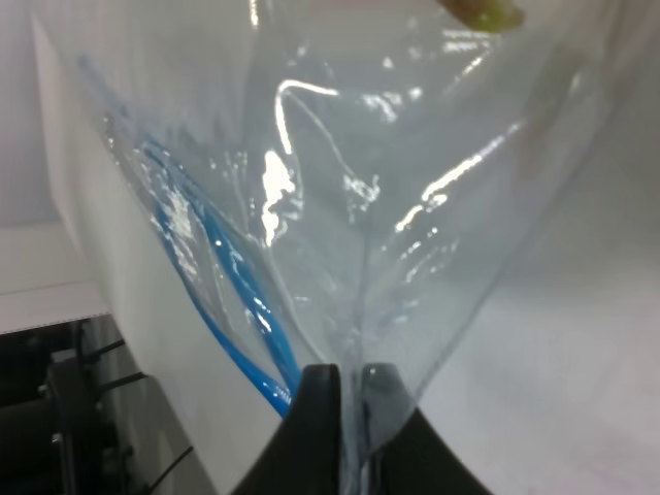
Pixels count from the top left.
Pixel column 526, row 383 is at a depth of 156 millimetres.
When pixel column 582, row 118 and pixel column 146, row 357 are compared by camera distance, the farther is pixel column 146, row 357.
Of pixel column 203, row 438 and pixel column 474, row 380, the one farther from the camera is pixel column 203, row 438.
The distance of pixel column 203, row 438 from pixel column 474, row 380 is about 264 millimetres.
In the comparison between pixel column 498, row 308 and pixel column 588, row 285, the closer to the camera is pixel column 588, row 285.
